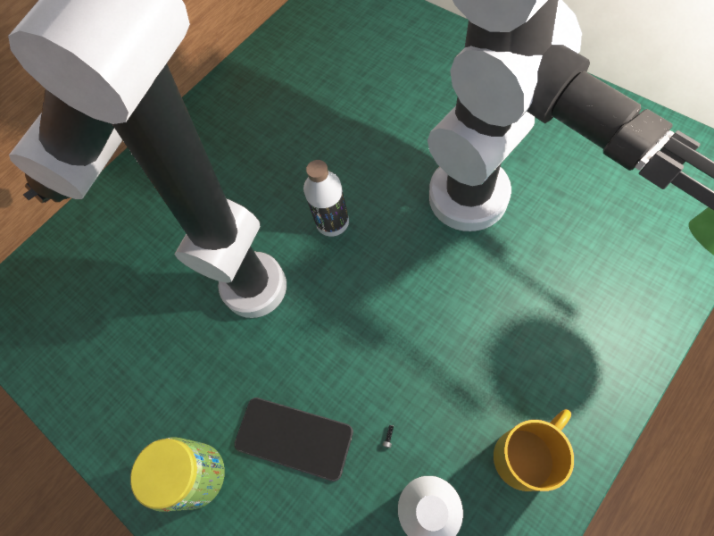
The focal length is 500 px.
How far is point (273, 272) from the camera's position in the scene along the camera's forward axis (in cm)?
78.9

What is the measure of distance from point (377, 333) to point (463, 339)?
0.129 metres

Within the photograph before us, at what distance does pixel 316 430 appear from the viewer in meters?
0.711

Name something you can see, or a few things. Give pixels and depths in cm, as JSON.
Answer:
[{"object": "jar", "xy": [177, 474], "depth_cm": 60.9}, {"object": "bottle", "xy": [429, 508], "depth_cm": 47.1}, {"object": "phone", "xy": [294, 439], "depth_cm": 71.0}]

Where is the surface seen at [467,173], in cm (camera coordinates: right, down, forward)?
(15.2, -12.9, 69.1)

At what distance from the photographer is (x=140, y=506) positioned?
701 mm

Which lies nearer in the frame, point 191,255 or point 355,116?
point 191,255

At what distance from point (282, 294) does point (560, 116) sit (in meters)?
0.469

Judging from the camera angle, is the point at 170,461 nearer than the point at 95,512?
Yes

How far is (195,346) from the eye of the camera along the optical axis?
0.790 m

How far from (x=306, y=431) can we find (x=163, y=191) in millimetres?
396

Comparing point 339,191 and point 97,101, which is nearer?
point 97,101

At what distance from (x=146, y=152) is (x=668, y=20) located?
79.0 cm

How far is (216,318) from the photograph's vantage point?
806 mm

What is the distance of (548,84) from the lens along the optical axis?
52.6 cm

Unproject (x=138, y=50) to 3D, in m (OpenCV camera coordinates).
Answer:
(-0.142, -0.142, 0.327)

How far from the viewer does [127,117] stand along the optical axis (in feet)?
1.136

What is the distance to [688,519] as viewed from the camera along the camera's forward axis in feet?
4.436
